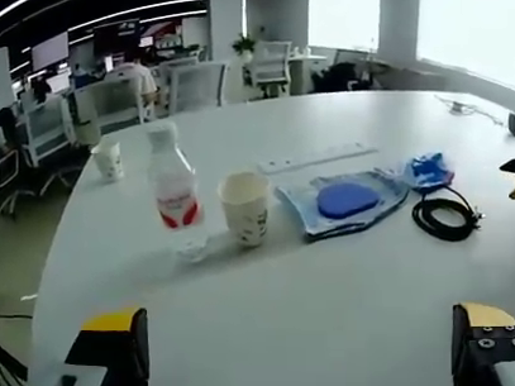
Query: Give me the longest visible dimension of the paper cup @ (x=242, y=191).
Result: roughly 9.7 centimeters
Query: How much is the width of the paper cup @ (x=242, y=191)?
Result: roughly 5.5 centimeters
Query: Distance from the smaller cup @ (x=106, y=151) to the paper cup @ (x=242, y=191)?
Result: roughly 37.5 centimeters
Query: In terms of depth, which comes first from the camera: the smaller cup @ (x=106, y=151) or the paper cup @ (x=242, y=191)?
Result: the paper cup
